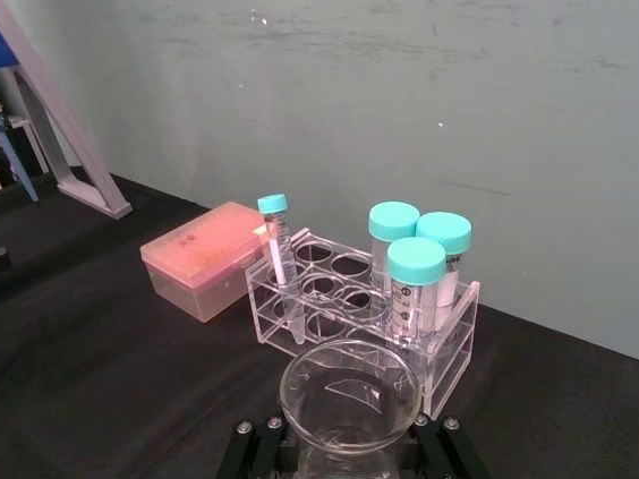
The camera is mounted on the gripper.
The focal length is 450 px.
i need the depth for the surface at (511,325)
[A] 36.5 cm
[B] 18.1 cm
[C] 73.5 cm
A
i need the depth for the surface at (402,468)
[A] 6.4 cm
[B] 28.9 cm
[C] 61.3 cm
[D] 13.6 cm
D
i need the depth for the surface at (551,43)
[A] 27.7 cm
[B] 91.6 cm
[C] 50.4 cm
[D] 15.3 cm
C
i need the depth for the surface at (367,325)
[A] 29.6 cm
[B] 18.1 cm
A
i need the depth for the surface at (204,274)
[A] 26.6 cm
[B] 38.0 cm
B
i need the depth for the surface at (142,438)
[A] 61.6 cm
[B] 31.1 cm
B
